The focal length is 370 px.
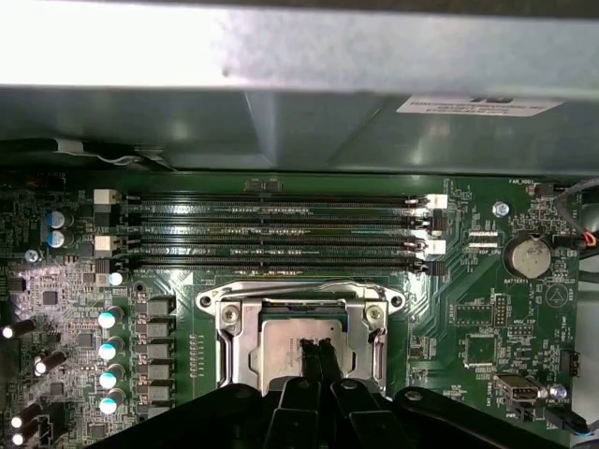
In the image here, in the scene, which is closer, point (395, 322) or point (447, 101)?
point (447, 101)

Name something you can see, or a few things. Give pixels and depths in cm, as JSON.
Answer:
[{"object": "cpu", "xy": [295, 340], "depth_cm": 17.5}, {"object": "green motherboard", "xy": [477, 318], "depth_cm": 19.1}]

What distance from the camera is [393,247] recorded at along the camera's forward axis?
18.5 centimetres

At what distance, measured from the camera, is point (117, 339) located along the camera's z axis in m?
0.18

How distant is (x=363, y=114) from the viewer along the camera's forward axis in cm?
8.4

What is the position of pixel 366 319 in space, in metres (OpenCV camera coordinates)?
(0.034, 0.043, 0.182)

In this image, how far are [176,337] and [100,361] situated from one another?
0.04 meters

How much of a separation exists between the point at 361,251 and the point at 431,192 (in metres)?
0.05

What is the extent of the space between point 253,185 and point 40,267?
0.367ft

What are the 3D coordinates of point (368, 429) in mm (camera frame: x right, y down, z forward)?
(16, 46, 85)

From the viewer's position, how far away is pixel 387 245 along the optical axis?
0.18 m

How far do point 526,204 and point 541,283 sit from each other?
0.140ft

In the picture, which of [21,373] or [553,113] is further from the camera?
[21,373]

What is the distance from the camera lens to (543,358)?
0.19 m

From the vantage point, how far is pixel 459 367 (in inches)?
7.56

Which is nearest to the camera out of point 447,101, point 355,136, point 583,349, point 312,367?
point 447,101

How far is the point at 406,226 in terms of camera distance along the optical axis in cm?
18.3

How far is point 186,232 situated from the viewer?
181mm
